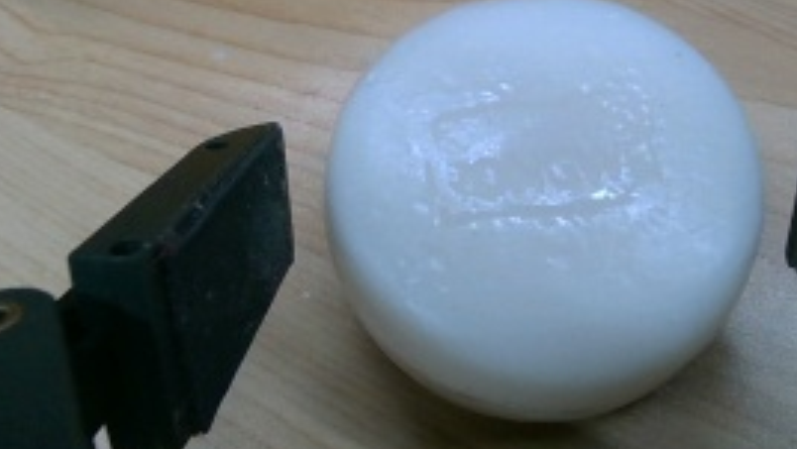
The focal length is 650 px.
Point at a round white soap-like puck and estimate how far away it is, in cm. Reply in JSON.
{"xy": [545, 197], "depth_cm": 8.8}
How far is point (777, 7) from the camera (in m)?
0.15
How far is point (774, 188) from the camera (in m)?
0.13
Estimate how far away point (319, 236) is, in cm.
12.4
